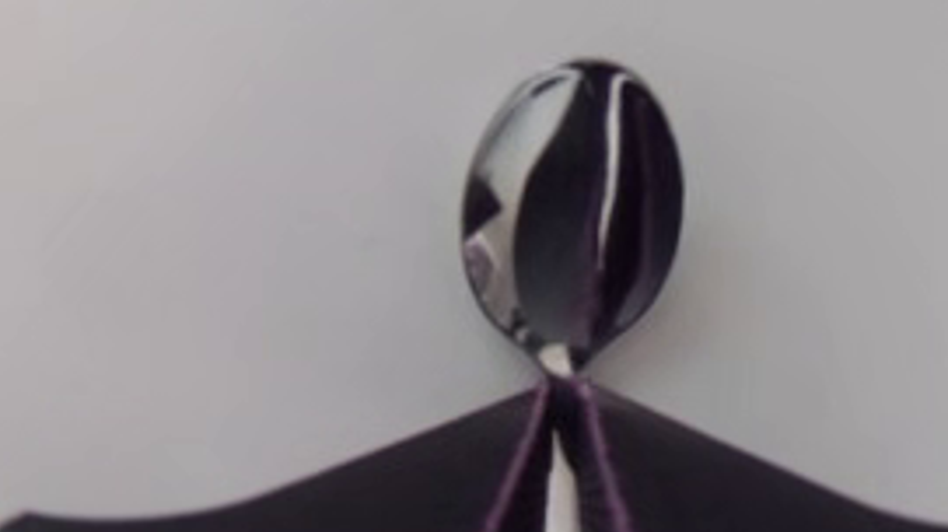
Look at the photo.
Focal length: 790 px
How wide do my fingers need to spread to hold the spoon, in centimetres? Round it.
Roughly 3 centimeters.

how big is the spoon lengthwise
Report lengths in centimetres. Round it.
Roughly 4 centimeters.

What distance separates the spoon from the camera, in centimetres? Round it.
Roughly 10 centimeters.

